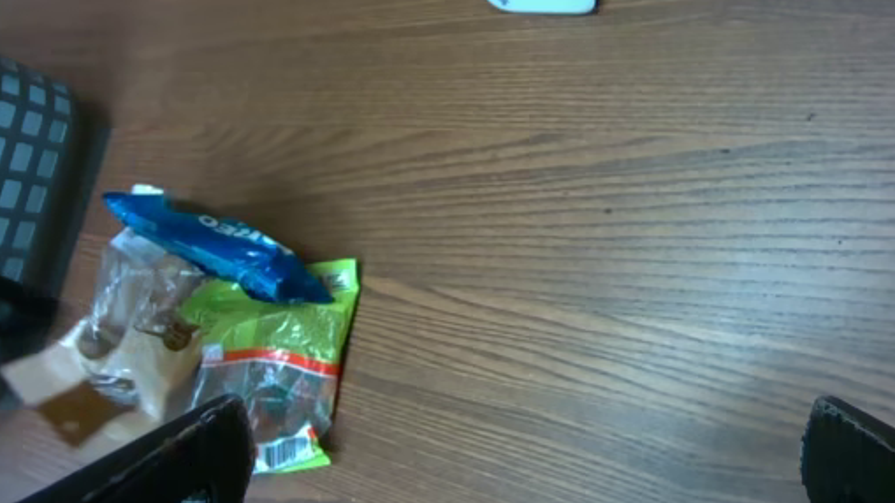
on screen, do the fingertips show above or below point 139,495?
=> The fingertips appear above point 139,495 in the shot.
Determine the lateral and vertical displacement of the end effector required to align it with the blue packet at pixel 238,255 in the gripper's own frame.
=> To center the blue packet at pixel 238,255 on the tool axis, the gripper moves 20.7 cm to the left and 12.4 cm down.
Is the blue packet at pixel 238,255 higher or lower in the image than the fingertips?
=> The blue packet at pixel 238,255 is higher in the image.
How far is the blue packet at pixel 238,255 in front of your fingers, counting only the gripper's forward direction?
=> Along the gripper's pointing direction, the blue packet at pixel 238,255 lies ahead of the fingertips by 28.6 cm.
